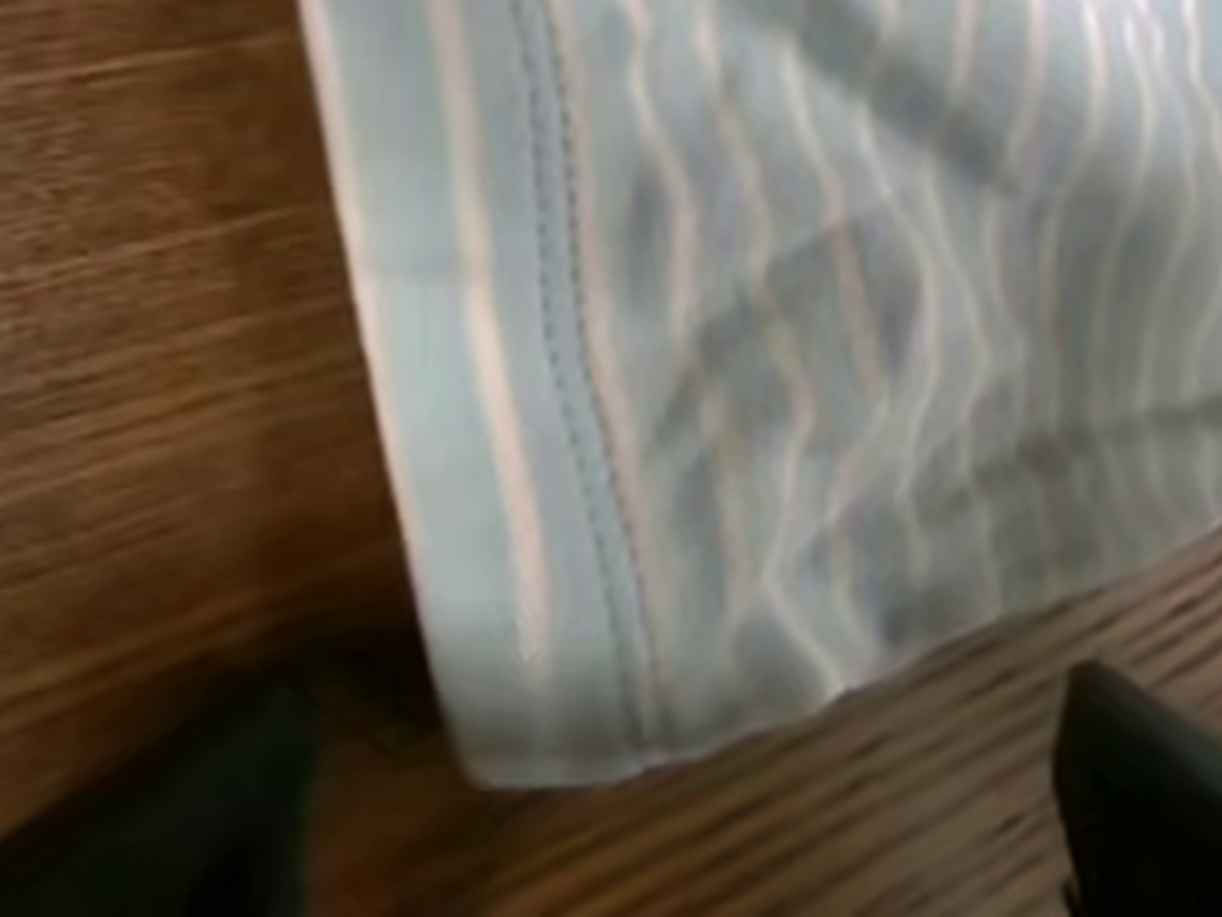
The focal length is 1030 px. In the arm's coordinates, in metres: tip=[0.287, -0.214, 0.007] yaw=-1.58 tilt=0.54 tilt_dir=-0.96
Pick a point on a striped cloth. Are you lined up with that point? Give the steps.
Striped cloth: pixel (996, 159)
Spot straight below the gripper: (599, 624)
Offset right in the image ≈ 0.053 m
Offset up in the image ≈ 0.053 m
Image right, in the arm's axes = (cos(yaw), sin(yaw)) = (cos(-1.58), sin(-1.58)) = (-0.009, -1.000)
Image up, in the arm's axes = (-sin(yaw), cos(yaw)) = (1.000, -0.009)
Move = offset right * image right + offset up * image up = 0.053 * (-0.009, -1.000) + 0.053 * (1.000, -0.009) = (0.053, -0.053) m
New position = tip + move = (0.287, -0.214) + (0.053, -0.053) = (0.340, -0.267) m
Distance to move = sqrt(0.053^2 + (-0.053)^2) = 0.075 m
Lined up (within 0.02 m)? 0.075 >= 0.02, so no
